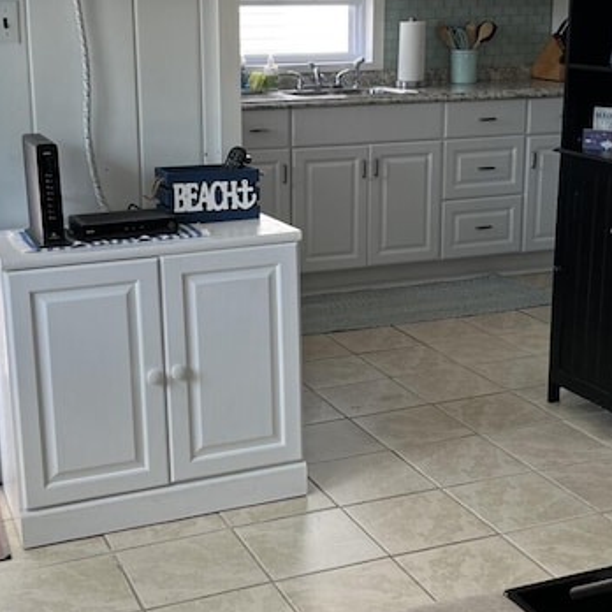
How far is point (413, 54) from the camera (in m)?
5.70
